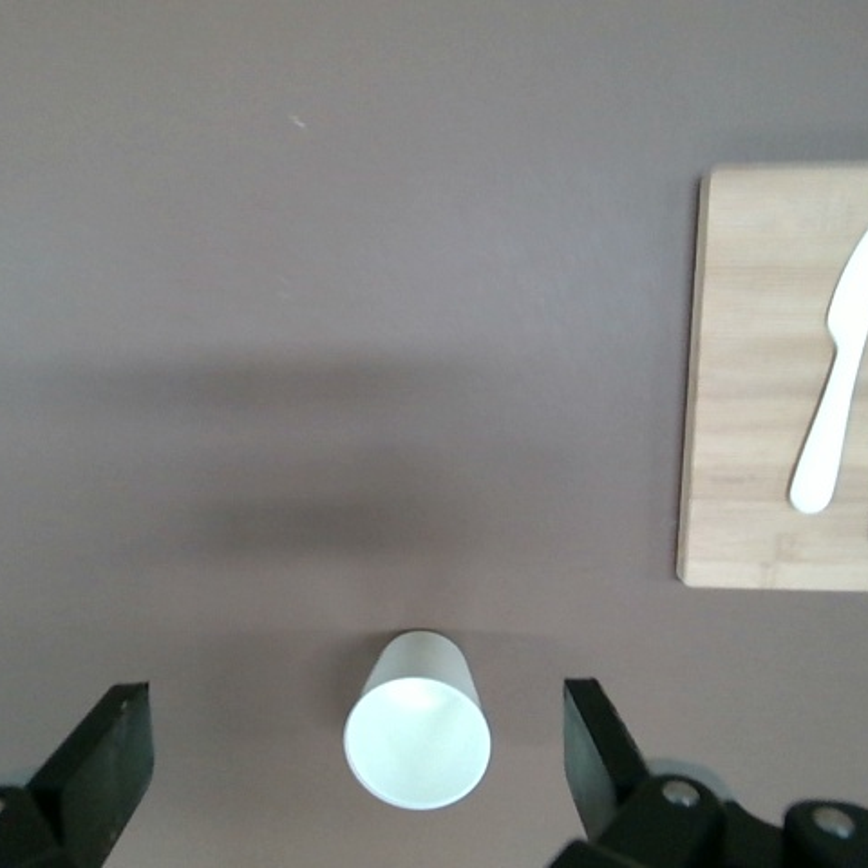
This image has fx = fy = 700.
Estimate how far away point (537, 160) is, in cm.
39.3
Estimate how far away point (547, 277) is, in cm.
40.3
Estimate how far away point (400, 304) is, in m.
0.410
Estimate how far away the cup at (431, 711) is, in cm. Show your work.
Actual size ≈ 9.0 cm
Endpoints: (387, 802), (461, 653)
Apparent size = sqrt((461 - 387)^2 + (802 - 653)^2) = 166 px
Depth = focal length * actual size / apparent size = 700 * 9.0 / 166 = 38.0 cm
